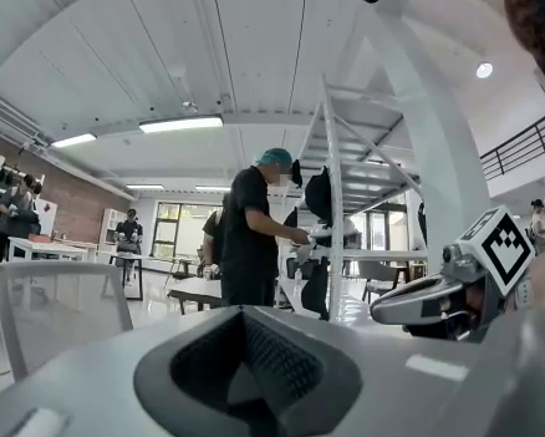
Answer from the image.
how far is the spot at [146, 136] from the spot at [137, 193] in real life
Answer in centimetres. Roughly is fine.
255 cm
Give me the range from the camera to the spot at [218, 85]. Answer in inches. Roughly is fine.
78 in
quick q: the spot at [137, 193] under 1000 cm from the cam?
yes
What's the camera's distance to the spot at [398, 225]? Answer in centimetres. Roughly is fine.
677 cm
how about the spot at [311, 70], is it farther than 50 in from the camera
yes
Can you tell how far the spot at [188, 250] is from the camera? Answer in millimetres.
4658 mm
